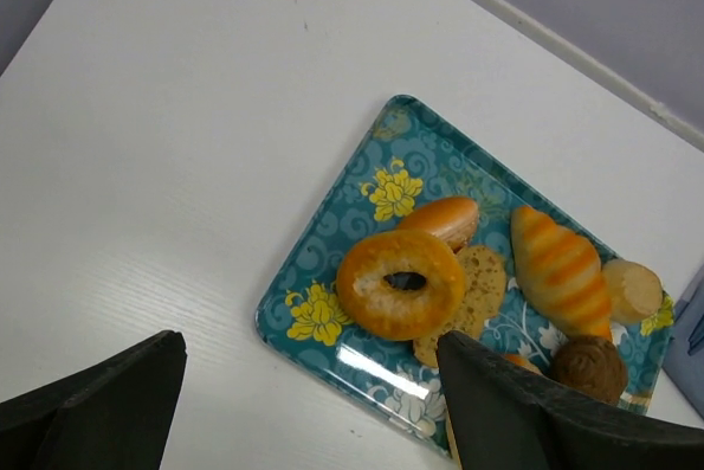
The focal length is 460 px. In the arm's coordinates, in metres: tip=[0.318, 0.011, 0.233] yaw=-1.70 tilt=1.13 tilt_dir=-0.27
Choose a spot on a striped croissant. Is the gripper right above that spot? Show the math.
Striped croissant: pixel (557, 265)
Going straight down, the gripper lands at: (237, 368)
Error right in the image ≈ 0.270 m
Error up in the image ≈ 0.089 m
Image right, in the arm's axes = (cos(yaw), sin(yaw)) = (cos(-1.70), sin(-1.70)) = (-0.129, -0.992)
Image up, in the arm's axes = (-sin(yaw), cos(yaw)) = (0.992, -0.129)
Move = error right × image right + error up × image up = 0.270 × (-0.129, -0.992) + 0.089 × (0.992, -0.129) = (0.053, -0.279) m
Target = tip + move = (0.318, 0.011) + (0.053, -0.279) = (0.371, -0.268) m
Length of the move = √(0.053² + (-0.279)²) = 0.284 m
Lined up (within 0.02 m)? 0.284 ≥ 0.02, so no
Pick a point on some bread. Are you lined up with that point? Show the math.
Bread: pixel (634, 287)
Going straight down, the gripper lands at: (237, 368)
Error right in the image ≈ 0.363 m
Error up in the image ≈ 0.076 m
Image right, in the arm's axes = (cos(yaw), sin(yaw)) = (cos(-1.70), sin(-1.70)) = (-0.129, -0.992)
Image up, in the arm's axes = (-sin(yaw), cos(yaw)) = (0.992, -0.129)
Move = error right × image right + error up × image up = 0.363 × (-0.129, -0.992) + 0.076 × (0.992, -0.129) = (0.029, -0.370) m
Target = tip + move = (0.318, 0.011) + (0.029, -0.370) = (0.347, -0.359) m
Length of the move = √(0.029² + (-0.370)²) = 0.371 m
Lined up (within 0.02 m)? 0.371 ≥ 0.02, so no
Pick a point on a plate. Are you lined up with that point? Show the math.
Plate: pixel (413, 161)
Going straight down, the gripper lands at: (237, 368)
Error right in the image ≈ 0.152 m
Error up in the image ≈ 0.190 m
Image right, in the arm's axes = (cos(yaw), sin(yaw)) = (cos(-1.70), sin(-1.70)) = (-0.129, -0.992)
Image up, in the arm's axes = (-sin(yaw), cos(yaw)) = (0.992, -0.129)
Move = error right × image right + error up × image up = 0.152 × (-0.129, -0.992) + 0.190 × (0.992, -0.129) = (0.169, -0.175) m
Target = tip + move = (0.318, 0.011) + (0.169, -0.175) = (0.487, -0.164) m
Length of the move = √(0.169² + (-0.175)²) = 0.243 m
Lined up (within 0.02 m)? 0.243 ≥ 0.02, so no
